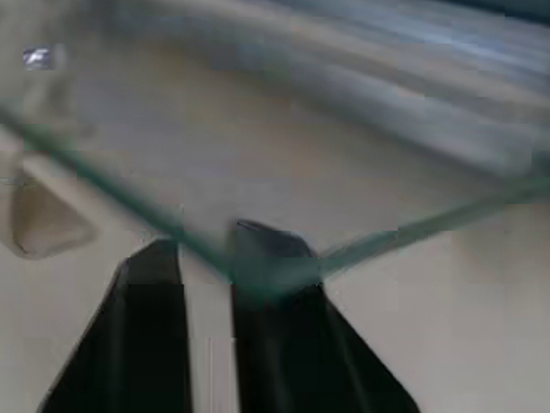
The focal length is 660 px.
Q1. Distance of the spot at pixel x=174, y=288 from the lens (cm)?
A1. approx. 8 cm

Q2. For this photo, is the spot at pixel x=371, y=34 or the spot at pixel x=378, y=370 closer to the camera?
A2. the spot at pixel x=378, y=370

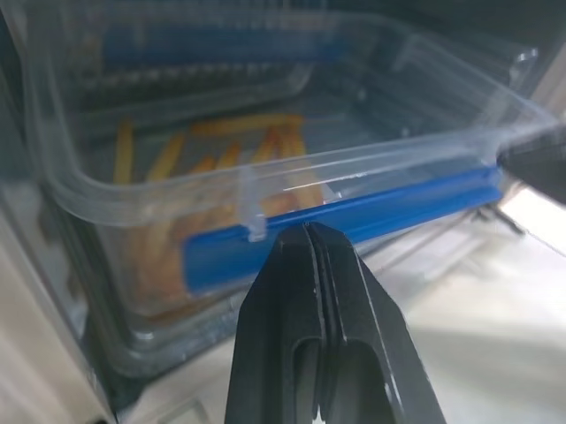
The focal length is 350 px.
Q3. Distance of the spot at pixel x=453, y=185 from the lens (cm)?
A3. approx. 14 cm

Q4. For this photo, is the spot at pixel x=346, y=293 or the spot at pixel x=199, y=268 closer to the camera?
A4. the spot at pixel x=346, y=293

